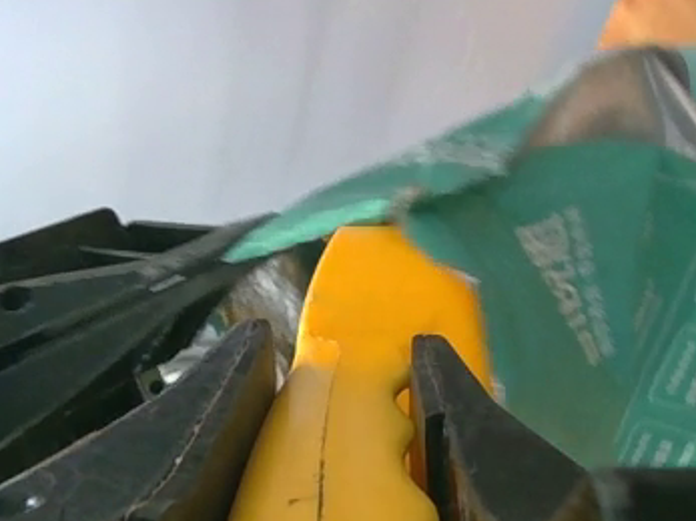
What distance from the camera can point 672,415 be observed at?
280mm

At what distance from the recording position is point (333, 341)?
0.143 metres

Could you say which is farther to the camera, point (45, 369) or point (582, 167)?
point (45, 369)

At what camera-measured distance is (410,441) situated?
10.7 cm

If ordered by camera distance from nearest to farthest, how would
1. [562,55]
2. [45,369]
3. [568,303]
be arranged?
1. [568,303]
2. [45,369]
3. [562,55]

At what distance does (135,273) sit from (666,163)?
6.35 inches

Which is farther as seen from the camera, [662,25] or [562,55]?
[562,55]

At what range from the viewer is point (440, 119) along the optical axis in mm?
831

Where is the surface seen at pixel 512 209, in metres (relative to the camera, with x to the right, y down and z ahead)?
(0.042, -0.013, 0.219)

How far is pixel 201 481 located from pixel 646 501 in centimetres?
5.4

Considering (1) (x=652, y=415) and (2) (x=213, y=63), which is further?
(2) (x=213, y=63)

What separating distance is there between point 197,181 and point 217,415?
0.758m

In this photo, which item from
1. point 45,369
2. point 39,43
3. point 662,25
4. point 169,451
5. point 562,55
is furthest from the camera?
point 562,55

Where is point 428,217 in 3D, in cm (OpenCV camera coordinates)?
(1.9, -1.0, 20.4)

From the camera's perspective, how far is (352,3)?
28.77 inches

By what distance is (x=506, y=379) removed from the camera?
204 mm

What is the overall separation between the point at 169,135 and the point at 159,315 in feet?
1.836

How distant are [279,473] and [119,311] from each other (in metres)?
0.181

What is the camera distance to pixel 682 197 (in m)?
0.247

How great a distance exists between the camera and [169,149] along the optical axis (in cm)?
81.0

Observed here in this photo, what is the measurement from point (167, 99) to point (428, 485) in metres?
0.714

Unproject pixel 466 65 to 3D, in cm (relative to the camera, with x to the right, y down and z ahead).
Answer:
(11.0, -18.2, 79.1)

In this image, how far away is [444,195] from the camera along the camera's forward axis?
210 millimetres
